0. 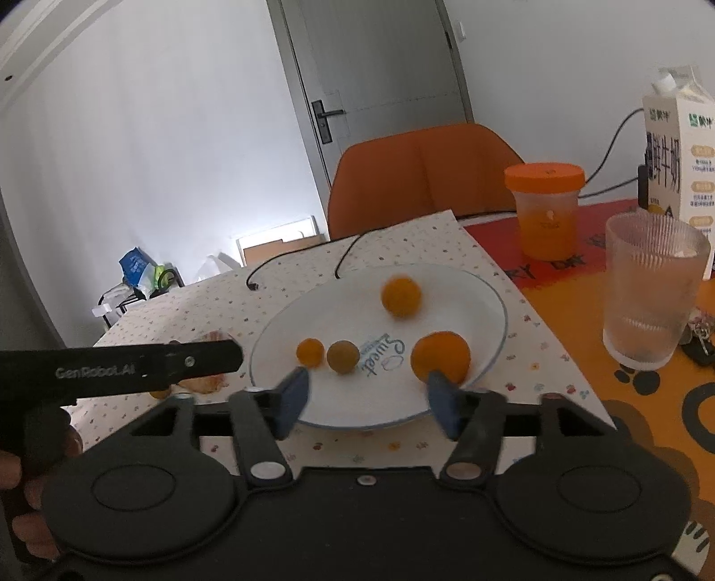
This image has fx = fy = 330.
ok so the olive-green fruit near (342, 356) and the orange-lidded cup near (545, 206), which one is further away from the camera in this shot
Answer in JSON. {"answer": "orange-lidded cup"}
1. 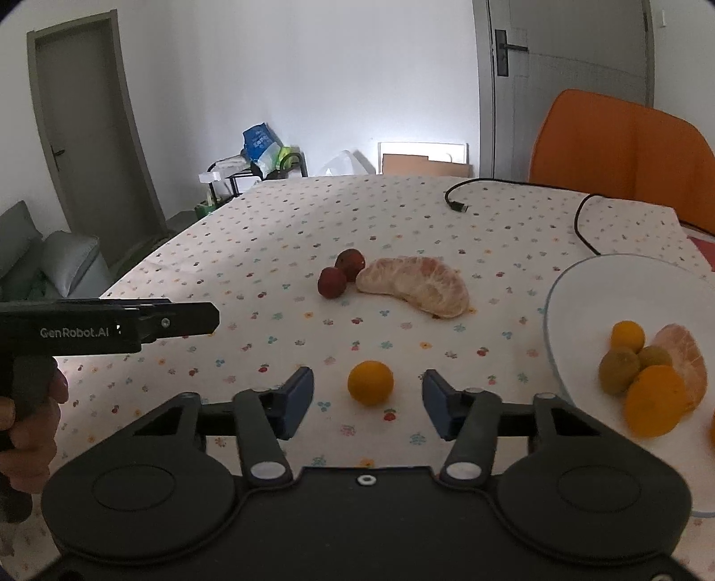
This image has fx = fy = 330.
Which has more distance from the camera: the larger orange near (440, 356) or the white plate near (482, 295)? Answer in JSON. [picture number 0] {"answer": "white plate"}
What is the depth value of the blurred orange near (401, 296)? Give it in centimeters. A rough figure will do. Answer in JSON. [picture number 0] {"answer_cm": 30}
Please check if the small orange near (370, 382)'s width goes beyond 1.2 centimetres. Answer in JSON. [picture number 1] {"answer": true}
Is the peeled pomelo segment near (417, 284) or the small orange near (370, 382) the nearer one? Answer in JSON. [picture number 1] {"answer": "small orange"}
